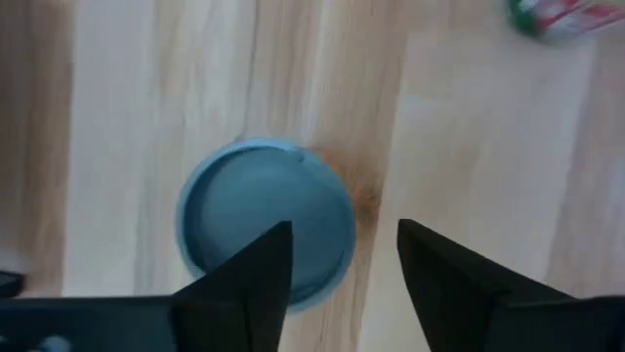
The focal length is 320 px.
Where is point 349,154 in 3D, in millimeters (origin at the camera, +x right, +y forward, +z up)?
(17, 164, 13)

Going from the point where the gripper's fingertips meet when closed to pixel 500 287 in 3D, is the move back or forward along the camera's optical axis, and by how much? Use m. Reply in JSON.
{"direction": "back", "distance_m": 0.049}

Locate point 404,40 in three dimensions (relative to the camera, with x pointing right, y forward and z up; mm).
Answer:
(44, 156, 69)

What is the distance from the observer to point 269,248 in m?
0.08

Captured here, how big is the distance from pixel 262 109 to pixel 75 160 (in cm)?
11.2

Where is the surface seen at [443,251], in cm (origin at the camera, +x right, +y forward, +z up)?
(3.2, 7.9, -1.8)

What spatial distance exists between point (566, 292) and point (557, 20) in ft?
0.44

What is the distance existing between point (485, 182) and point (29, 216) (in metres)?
0.26

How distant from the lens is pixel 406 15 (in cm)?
15.5

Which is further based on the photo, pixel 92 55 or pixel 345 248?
pixel 92 55

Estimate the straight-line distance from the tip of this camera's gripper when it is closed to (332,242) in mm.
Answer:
15

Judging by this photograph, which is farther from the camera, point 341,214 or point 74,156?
point 74,156

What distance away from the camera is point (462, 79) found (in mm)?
155

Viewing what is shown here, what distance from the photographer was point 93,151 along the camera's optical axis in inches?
6.92

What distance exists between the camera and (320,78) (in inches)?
6.36

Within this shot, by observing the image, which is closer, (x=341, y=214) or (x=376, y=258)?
(x=341, y=214)

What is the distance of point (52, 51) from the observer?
17.3cm

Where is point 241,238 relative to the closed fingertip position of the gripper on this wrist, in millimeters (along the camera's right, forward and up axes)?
(-40, 17, -4)

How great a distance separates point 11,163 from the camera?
0.593ft

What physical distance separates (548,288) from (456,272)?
1.7 centimetres

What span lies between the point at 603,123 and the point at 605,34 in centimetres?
4.1

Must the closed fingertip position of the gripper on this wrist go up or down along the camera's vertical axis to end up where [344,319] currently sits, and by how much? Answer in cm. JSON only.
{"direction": "down", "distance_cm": 5.7}

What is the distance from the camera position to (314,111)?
163mm

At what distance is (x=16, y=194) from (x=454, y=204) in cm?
24.6

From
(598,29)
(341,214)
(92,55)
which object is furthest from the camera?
(92,55)

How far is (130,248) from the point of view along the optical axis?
7.07 inches

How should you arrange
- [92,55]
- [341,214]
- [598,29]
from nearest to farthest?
1. [341,214]
2. [598,29]
3. [92,55]
